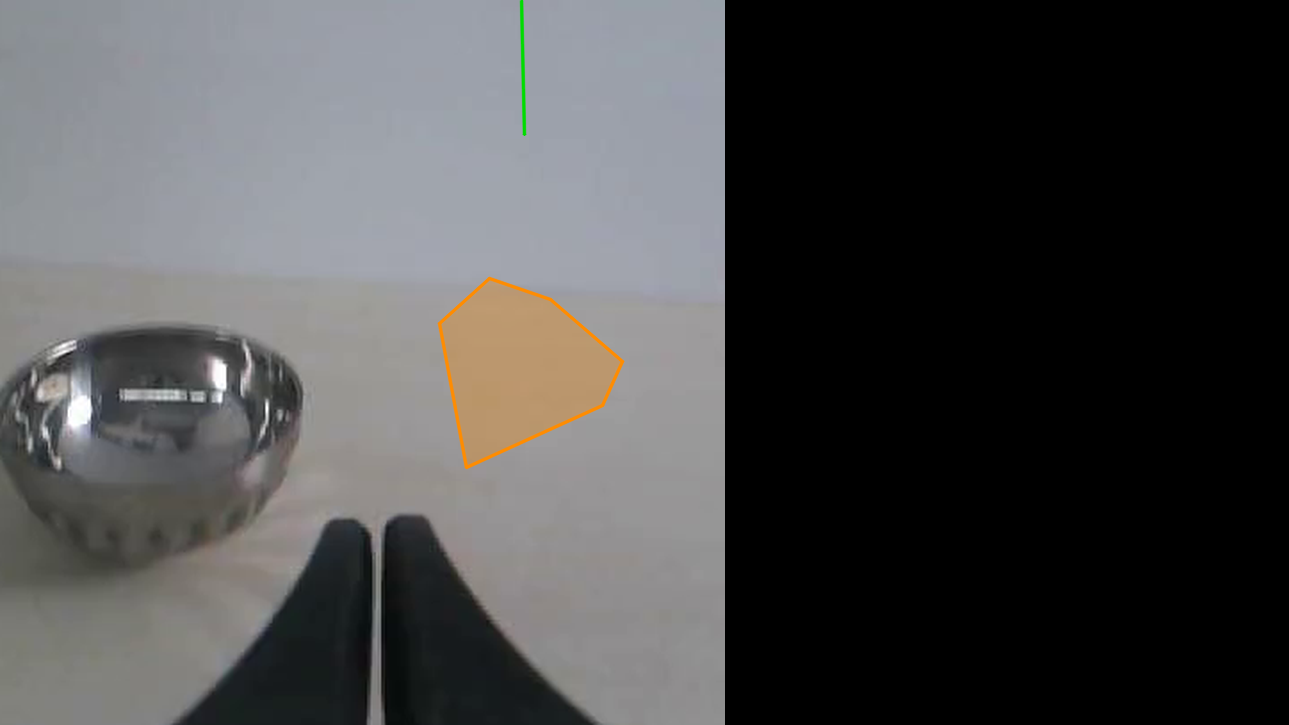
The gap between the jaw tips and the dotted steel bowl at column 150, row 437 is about 14.1 inches.
